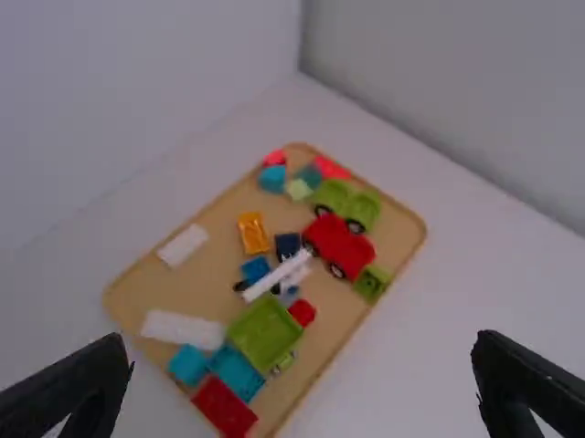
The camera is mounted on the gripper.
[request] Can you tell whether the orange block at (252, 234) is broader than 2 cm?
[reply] yes
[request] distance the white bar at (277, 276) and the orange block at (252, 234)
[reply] Measured point to point, the white bar at (277, 276) and the orange block at (252, 234) are 8.0 cm apart.
